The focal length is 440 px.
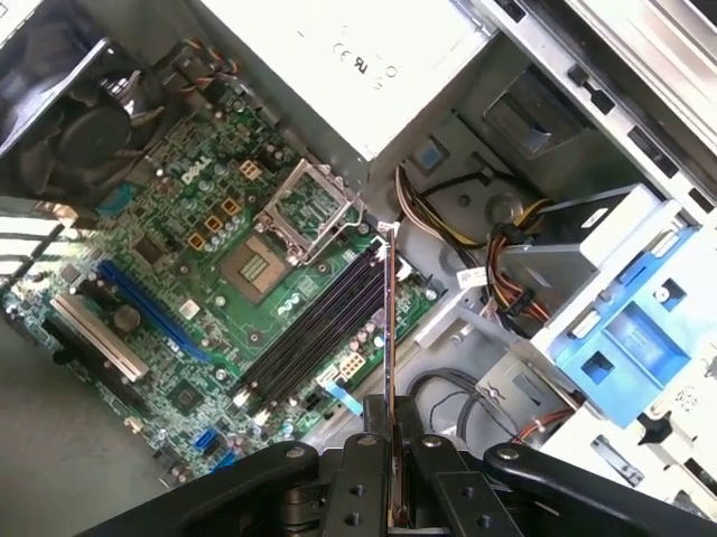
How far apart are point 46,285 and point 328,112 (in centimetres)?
28.3

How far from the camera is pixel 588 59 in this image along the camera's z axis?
18.2 centimetres

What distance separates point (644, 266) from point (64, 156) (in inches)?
11.25

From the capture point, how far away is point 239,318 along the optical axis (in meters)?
0.340

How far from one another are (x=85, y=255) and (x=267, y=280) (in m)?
0.142

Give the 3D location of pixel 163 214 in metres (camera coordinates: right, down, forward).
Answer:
(-0.150, -0.045, 0.337)

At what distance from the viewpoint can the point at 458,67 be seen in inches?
7.59

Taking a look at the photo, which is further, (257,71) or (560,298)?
(560,298)

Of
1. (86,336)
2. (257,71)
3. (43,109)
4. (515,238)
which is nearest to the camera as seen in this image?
(43,109)

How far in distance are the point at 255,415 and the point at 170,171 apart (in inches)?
7.68

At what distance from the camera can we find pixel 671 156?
0.606ft

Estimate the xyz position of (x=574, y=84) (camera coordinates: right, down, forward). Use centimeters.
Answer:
(9.0, -7.9, 18.3)

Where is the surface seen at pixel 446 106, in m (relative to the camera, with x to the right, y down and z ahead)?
(0.053, -0.102, 0.269)

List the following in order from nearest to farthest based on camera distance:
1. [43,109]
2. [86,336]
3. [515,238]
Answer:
1. [43,109]
2. [515,238]
3. [86,336]

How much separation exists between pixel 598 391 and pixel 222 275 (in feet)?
0.852

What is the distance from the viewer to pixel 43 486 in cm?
25.7

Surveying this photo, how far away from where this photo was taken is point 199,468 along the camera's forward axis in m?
0.344

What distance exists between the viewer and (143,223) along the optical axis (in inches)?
13.29

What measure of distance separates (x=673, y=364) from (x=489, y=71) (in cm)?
17.2

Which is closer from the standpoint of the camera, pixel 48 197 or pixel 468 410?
pixel 48 197

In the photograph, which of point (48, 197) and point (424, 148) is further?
point (424, 148)

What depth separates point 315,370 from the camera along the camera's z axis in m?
0.341

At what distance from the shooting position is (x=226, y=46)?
0.241 metres
